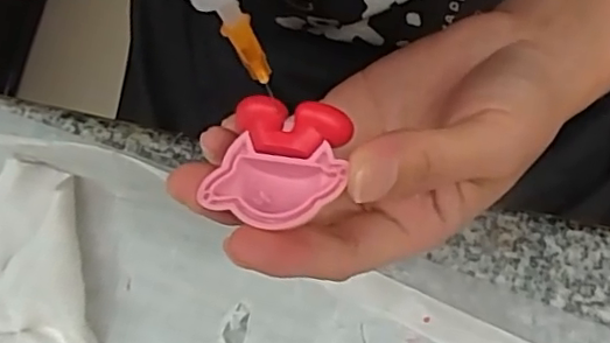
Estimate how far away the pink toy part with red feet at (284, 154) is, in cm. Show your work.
Edge pixels: (200, 184), (347, 183)
Physical size ≈ 3.8 cm
Size in pixels = √((347 - 200)² + (184 - 183)²) = 147 px
Focal length ≈ 650 px
Distance = focal length · physical size / size in pixels = 650 · 3.8 / 147 = 16.8 cm
